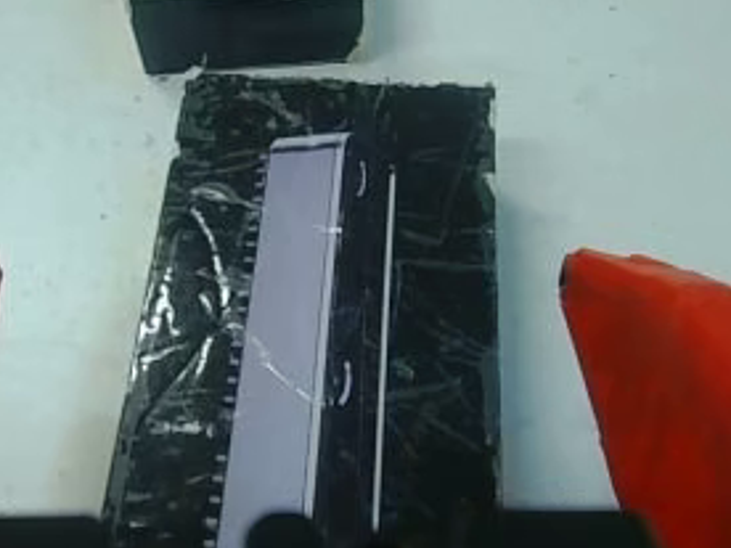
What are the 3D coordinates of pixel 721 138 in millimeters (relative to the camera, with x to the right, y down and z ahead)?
(70, -26, 169)

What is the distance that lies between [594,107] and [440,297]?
73 mm

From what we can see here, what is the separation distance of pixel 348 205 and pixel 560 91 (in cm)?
6.8

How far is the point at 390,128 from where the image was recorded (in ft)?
0.442

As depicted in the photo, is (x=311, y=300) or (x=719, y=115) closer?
(x=311, y=300)

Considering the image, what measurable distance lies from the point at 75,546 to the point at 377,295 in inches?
2.82

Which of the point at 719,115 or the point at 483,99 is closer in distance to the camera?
the point at 483,99

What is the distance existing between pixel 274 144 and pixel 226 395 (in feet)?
0.145

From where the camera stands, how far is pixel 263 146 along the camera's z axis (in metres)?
0.133

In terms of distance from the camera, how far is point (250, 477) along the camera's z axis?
10.7 cm

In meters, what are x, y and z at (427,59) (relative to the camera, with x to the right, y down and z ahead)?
(0.013, -0.045, 0.175)

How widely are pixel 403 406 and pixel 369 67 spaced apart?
88 mm

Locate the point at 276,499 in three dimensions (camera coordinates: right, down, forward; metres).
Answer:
(-0.012, 0.031, 0.105)

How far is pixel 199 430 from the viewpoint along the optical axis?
11.0 cm

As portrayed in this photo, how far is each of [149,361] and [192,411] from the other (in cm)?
1.1

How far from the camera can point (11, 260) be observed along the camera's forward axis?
14.7cm

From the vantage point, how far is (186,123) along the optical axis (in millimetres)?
135

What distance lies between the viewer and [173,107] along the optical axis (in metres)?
0.166

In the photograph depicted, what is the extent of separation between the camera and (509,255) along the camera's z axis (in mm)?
154

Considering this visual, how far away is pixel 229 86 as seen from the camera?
0.454 feet

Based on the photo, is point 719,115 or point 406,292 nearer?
point 406,292
